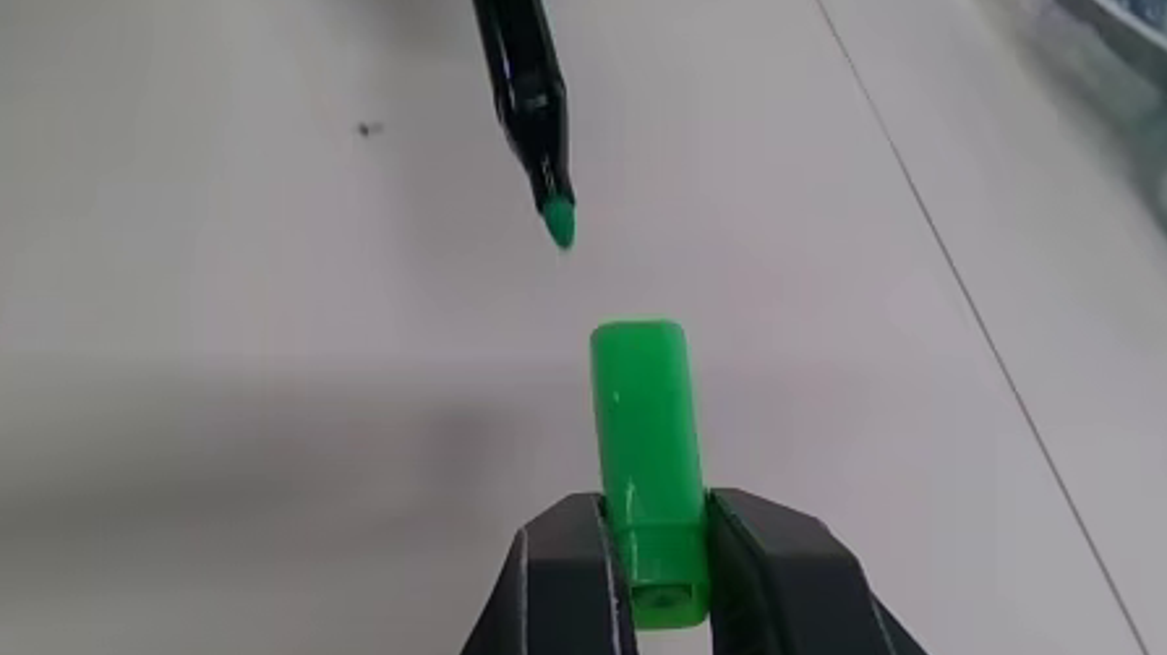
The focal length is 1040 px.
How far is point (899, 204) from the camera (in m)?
0.33
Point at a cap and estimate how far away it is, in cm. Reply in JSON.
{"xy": [646, 457], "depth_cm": 10.1}
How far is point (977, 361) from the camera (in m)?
0.31
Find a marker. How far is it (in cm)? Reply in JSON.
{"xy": [510, 32], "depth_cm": 17.9}
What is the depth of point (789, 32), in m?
0.34
